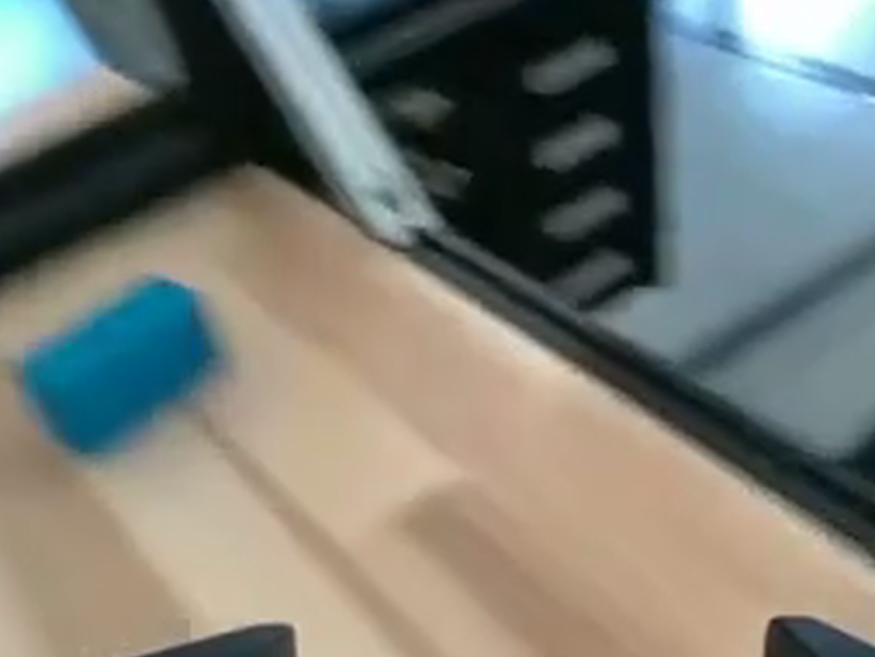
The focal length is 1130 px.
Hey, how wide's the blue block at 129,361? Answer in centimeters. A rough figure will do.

I'd say 4 cm.

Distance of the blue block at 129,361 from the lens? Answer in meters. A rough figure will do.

I'd say 0.37 m.

